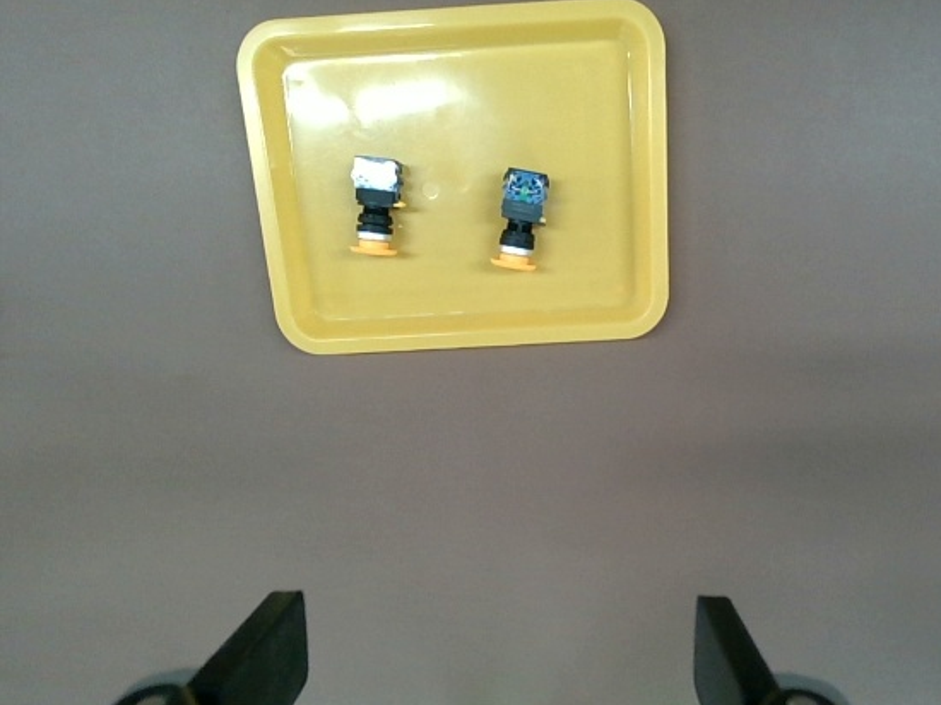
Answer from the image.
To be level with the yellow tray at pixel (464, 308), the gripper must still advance 17.2 in.
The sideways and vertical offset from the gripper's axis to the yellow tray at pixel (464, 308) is 2.5 in left and 2.5 in up.
